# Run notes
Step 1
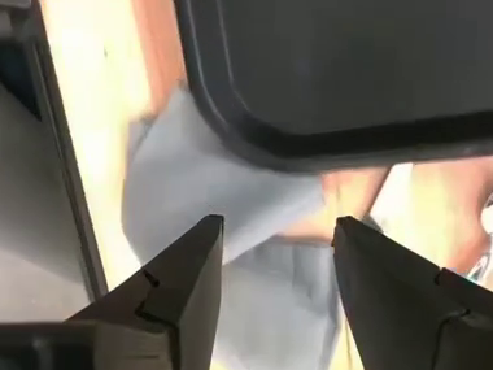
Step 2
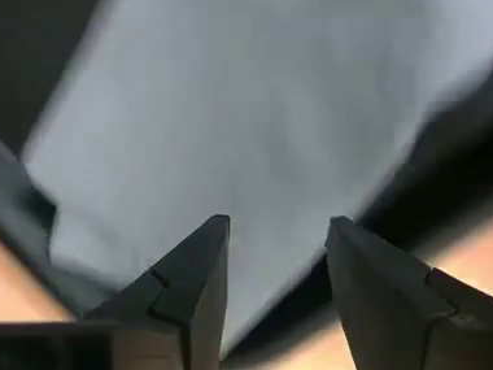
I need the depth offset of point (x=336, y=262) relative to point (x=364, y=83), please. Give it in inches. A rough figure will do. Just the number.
-2
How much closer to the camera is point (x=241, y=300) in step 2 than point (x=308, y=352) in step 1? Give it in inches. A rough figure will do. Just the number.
4
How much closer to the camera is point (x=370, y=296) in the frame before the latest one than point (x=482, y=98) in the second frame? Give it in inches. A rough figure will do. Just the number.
3
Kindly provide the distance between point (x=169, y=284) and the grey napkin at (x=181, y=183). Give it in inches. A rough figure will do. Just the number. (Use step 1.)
9
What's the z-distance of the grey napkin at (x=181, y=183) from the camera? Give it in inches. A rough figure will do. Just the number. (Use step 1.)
12
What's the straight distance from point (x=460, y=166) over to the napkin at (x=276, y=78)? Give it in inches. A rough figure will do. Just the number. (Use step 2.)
3
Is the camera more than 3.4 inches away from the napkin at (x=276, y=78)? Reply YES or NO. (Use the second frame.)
YES
